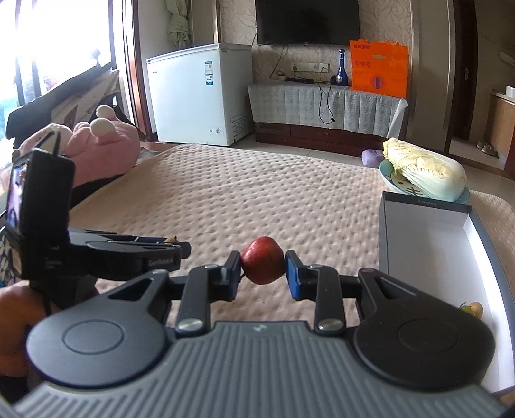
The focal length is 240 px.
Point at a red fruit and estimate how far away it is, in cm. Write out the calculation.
Location: (261, 258)
Opposite edges: (247, 277), (279, 246)
Apparent span = sqrt((279 - 247)**2 + (277 - 246)**2) = 45 px
True span ~ 2.6 cm
Distance = focal length * true span / apparent span = 240 * 2.6 / 45 = 13.9 cm
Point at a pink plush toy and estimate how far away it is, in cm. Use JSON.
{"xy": [102, 148], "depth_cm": 45.3}
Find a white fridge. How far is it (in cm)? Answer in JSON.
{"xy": [199, 93], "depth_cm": 177.8}
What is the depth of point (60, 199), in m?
0.10
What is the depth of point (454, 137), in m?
2.24
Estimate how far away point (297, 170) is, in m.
0.51
